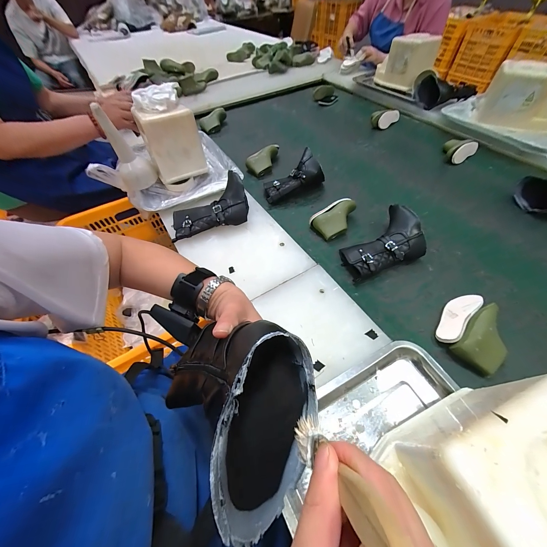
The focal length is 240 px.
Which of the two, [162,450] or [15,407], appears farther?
[162,450]

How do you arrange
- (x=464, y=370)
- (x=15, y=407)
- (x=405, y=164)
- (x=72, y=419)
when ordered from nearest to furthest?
(x=15, y=407) → (x=72, y=419) → (x=464, y=370) → (x=405, y=164)

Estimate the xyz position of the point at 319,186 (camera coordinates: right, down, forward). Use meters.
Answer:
(0.143, -0.270, 0.734)

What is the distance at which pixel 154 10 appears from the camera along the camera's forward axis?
1738 mm

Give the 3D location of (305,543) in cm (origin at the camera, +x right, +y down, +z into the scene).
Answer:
(1.4, 12.1, 10.5)

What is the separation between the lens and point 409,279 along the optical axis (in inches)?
21.32

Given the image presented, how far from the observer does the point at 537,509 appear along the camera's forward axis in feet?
0.536

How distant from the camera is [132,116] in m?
0.620

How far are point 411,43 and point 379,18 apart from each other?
62.2 centimetres

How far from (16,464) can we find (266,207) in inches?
25.69

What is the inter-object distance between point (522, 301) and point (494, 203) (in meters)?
0.327

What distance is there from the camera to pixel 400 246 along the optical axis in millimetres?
542

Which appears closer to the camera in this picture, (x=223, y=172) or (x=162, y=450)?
(x=162, y=450)

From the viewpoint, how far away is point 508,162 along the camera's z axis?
2.632 ft

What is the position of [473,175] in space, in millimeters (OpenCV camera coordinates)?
(653, -320, 768)

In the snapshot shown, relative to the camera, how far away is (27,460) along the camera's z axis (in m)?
0.128

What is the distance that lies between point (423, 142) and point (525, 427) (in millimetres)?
1036

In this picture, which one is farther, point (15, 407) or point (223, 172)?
point (223, 172)

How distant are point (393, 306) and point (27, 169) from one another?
3.618 feet

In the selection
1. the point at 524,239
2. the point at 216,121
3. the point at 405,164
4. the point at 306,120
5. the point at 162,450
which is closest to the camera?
the point at 162,450

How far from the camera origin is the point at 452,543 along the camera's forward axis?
9.23 inches

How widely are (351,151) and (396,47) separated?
581 mm

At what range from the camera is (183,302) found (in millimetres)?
313
